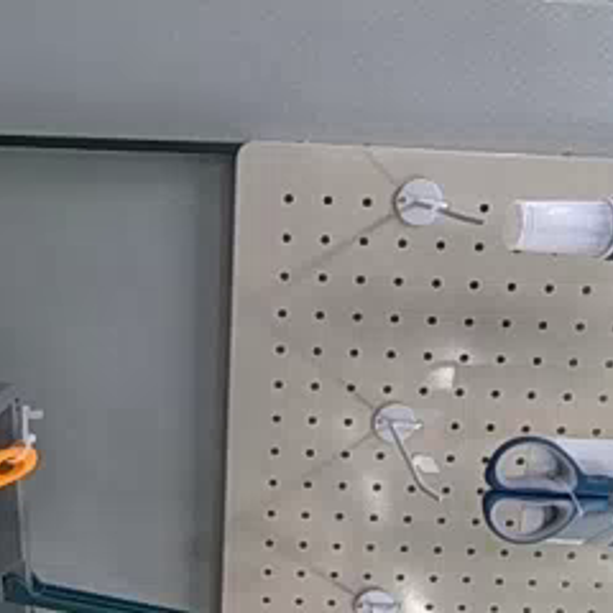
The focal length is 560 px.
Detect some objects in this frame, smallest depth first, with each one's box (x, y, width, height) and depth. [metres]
- white hook: [393, 179, 90, 48]; 0.404 m
- white hook: [373, 404, 69, 97]; 0.445 m

